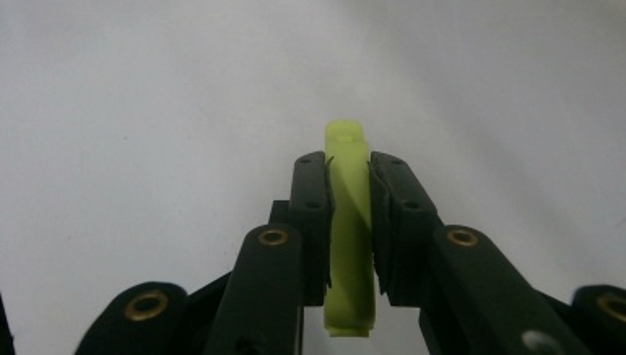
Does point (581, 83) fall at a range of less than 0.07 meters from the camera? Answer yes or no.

no

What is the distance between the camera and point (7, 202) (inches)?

5.9

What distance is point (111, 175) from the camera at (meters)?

0.153

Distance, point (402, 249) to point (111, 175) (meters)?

0.132

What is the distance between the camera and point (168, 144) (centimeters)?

15.7

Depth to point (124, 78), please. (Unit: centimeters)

17.2

